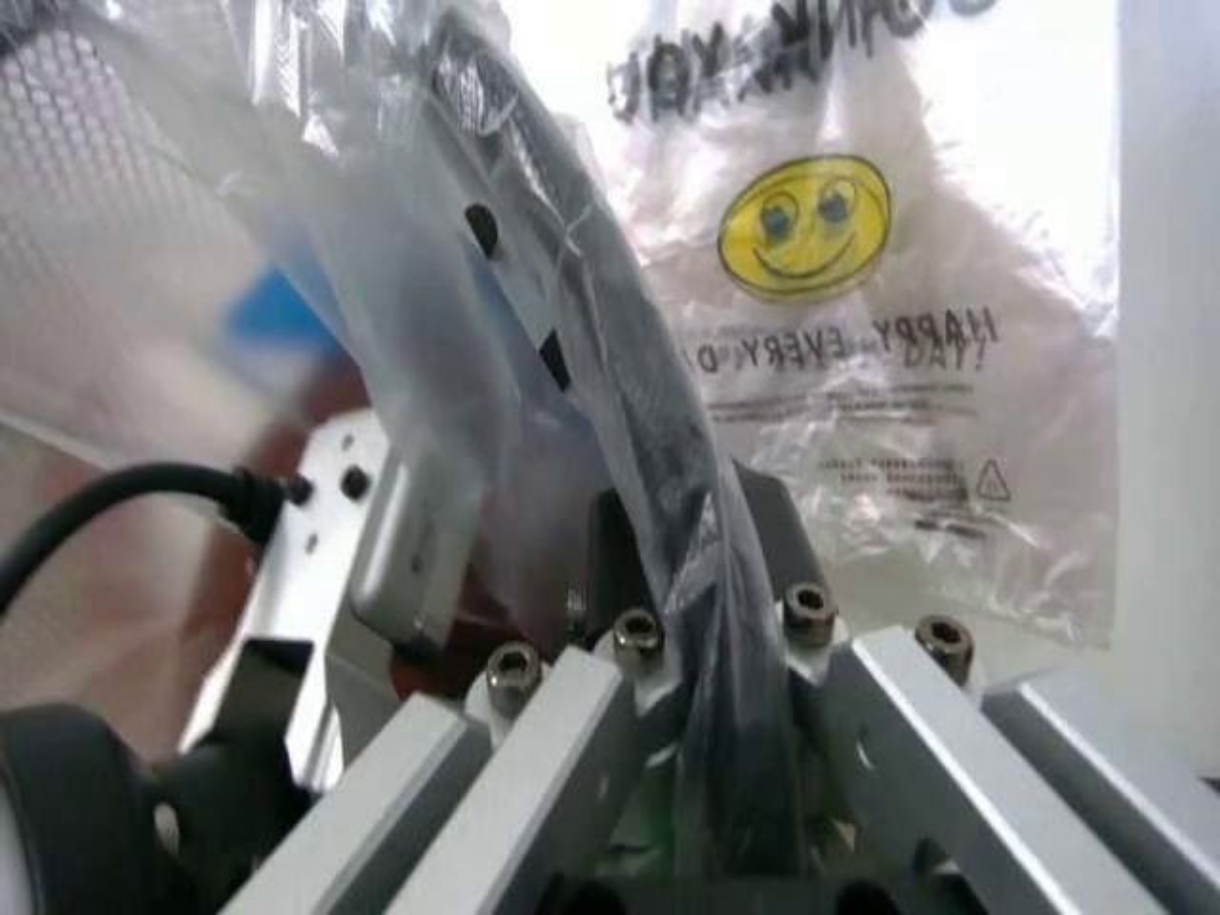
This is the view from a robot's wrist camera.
(1) how long the yellow smiley at (807, 229) in real life
No need to be exact.
Solution: 0.10 meters
(2) How far is the smiley bag at (862, 189) from where the picture was taken? No need to be exact.
Solution: 0.36 meters
(3) How far away from the viewer does the yellow smiley at (807, 229) sit? No need to be exact.
Solution: 0.39 meters
